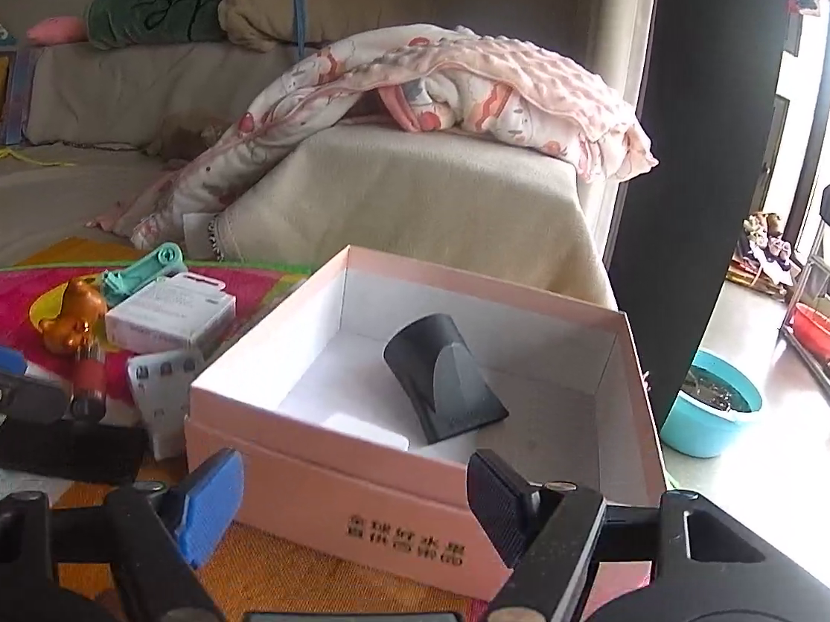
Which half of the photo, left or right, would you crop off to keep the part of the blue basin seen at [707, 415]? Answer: left
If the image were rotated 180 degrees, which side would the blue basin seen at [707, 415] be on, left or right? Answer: left
